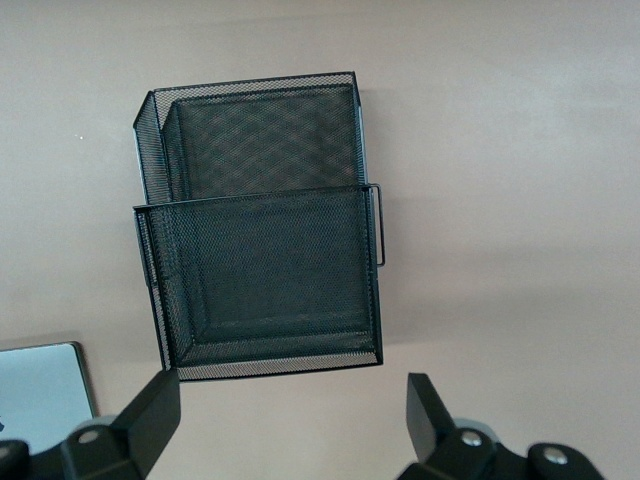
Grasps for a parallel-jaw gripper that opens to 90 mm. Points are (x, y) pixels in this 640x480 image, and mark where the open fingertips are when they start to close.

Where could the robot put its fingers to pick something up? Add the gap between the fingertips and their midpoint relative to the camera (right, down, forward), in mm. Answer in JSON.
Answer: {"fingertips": [[230, 77], [233, 103]], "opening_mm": 34, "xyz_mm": [-121, -203, 517]}

